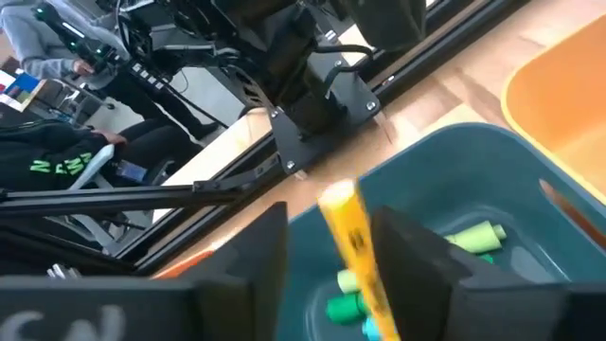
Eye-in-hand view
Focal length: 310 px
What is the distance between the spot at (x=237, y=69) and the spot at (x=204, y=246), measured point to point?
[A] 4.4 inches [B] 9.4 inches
[B] 9.4 inches
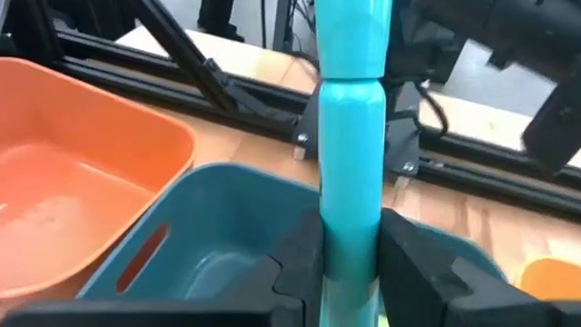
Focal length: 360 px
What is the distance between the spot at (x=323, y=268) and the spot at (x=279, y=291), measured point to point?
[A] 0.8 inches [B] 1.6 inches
[B] 1.6 inches
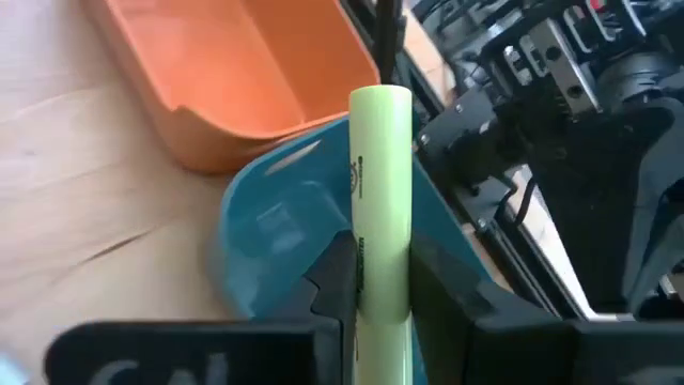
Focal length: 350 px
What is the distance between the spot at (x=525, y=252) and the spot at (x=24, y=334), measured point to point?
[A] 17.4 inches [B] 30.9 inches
[A] 17.4 inches
